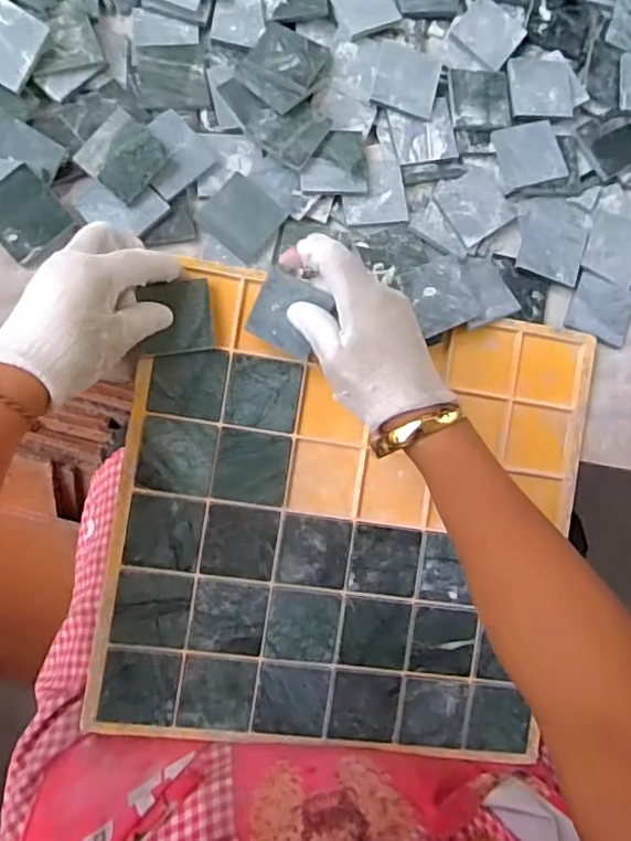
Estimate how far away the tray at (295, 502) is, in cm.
44.2
